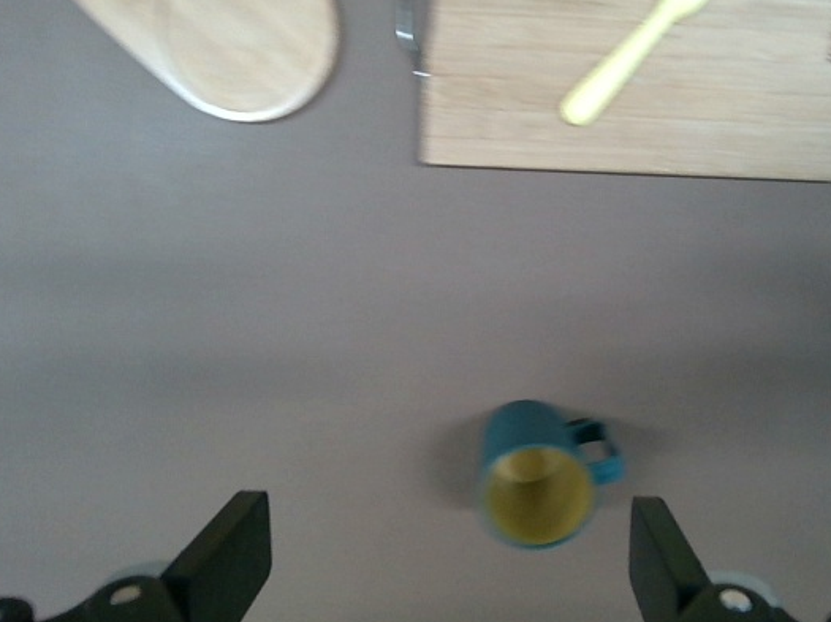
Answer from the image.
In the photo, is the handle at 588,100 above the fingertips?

Yes.

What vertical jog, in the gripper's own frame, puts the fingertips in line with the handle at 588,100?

Move the gripper 7.2 inches up.

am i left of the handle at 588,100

Yes.

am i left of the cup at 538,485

Yes.

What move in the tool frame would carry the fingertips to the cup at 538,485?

Go 2.0 inches right, 4.7 inches down and 12.9 inches forward.

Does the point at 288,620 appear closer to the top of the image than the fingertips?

No.

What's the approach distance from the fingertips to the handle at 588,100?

About 12.1 inches along the axis.

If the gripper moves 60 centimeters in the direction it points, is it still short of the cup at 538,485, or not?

No.

